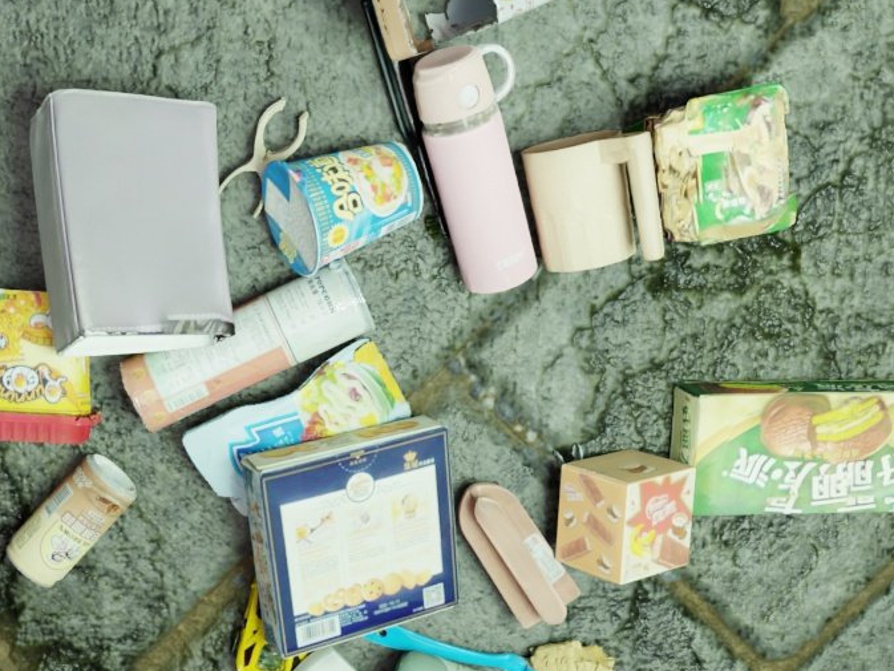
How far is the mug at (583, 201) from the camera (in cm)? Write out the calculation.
Edge pixels: (585, 133), (604, 266)
True span across the view: about 11.3 cm
Span in pixels = sqrt((604 - 585)^2 + (266 - 133)^2) = 134 px
Focal length: about 1220 px
Depth = focal length * true span / span in pixels = 1220 * 11.3 / 134 = 102.9 cm
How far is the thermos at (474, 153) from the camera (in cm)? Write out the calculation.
Edge pixels: (460, 45), (488, 293)
True span across the view: about 20.7 cm
Span in pixels = sqrt((488 - 460)^2 + (293 - 45)^2) = 250 px
Depth = focal length * true span / span in pixels = 1220 * 20.7 / 250 = 101.0 cm
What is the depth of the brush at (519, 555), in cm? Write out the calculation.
Edge pixels: (468, 485), (559, 623)
True span across the view: about 15.1 cm
Span in pixels = sqrt((559 - 468)^2 + (623 - 485)^2) = 165 px
Depth = focal length * true span / span in pixels = 1220 * 15.1 / 165 = 111.6 cm
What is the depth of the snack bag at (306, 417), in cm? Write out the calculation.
Edge pixels: (204, 480), (392, 373)
True span across the view: about 19.2 cm
Span in pixels = sqrt((392 - 204)^2 + (480 - 373)^2) = 216 px
Depth = focal length * true span / span in pixels = 1220 * 19.2 / 216 = 108.4 cm
